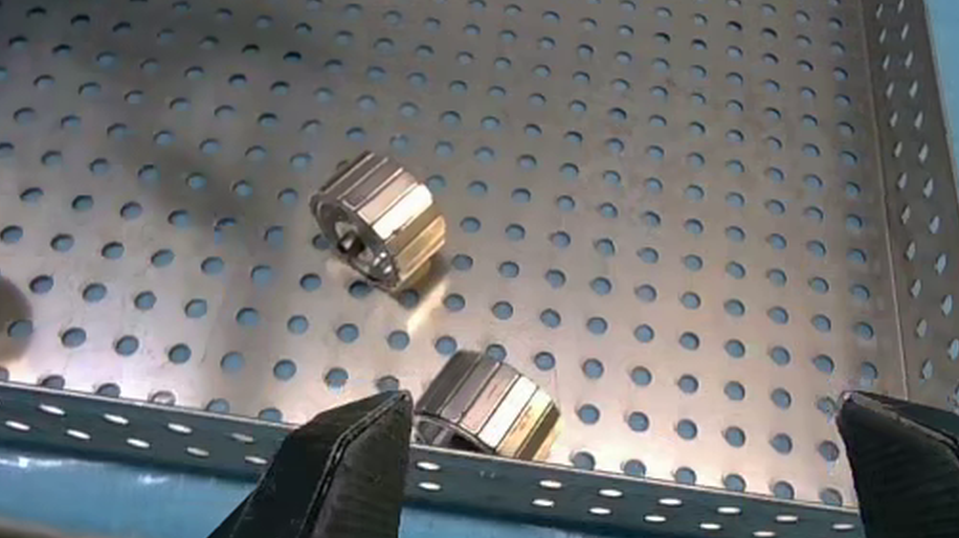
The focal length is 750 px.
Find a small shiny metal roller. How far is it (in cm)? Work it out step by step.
Location: (379, 219)
Edges: (334, 176), (428, 263)
Size in pixels = sqrt((428 - 334)**2 + (263 - 176)**2) = 128 px
Real size ~ 3.5 cm
Depth = focal length * real size / size in pixels = 750 * 3.5 / 128 = 20.5 cm
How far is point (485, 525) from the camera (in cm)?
19.3
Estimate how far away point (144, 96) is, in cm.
24.7
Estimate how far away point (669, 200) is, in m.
0.26
